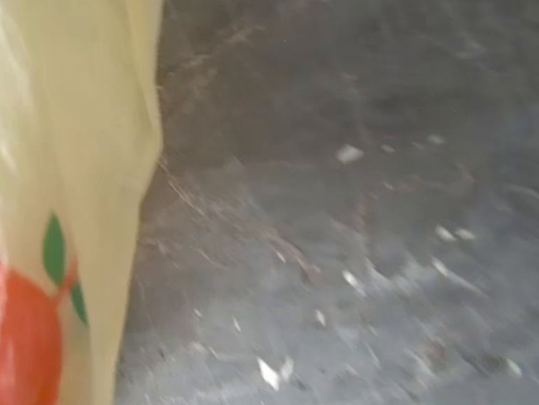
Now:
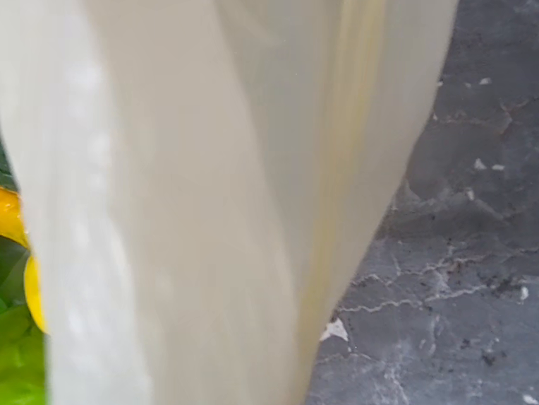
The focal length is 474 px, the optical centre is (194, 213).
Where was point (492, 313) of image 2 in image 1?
[483, 395]
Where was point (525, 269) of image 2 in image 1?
[510, 343]
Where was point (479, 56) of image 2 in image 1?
[425, 112]
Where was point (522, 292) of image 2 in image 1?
[512, 369]
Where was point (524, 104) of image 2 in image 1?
[482, 160]
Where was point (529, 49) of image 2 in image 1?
[478, 98]
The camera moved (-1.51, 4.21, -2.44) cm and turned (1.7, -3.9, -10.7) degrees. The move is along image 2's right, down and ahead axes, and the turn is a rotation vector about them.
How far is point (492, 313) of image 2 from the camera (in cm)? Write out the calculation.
Same point in image 1: (483, 395)
Lens distortion: small, but non-square pixels can throw off triangulation
Depth ≈ 16.5 cm
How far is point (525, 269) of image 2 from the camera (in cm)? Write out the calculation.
Same point in image 1: (510, 343)
Lens distortion: small, but non-square pixels can throw off triangulation
Depth ≈ 16.2 cm
